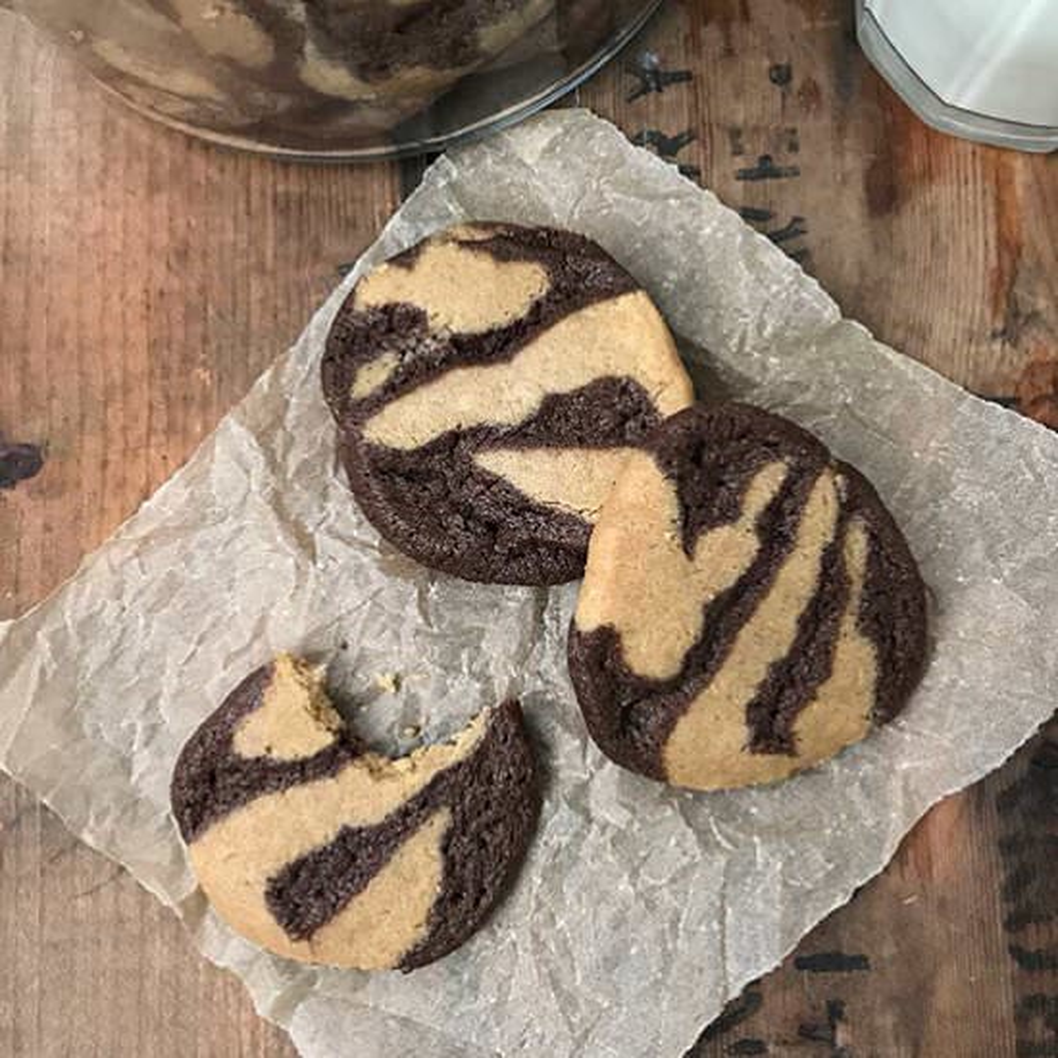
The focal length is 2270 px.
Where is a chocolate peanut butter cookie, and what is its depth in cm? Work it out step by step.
Position in the image: (743, 604)
Edges: (705, 789), (778, 416)
Span in the image = sqrt((778 - 705)^2 + (789 - 416)^2) = 380 px
Real span: about 7.5 cm
Depth = focal length * real span / span in the image = 2270 * 7.5 / 380 = 44.8 cm
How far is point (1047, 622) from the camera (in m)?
0.46
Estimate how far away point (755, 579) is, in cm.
44.6
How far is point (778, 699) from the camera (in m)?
0.45
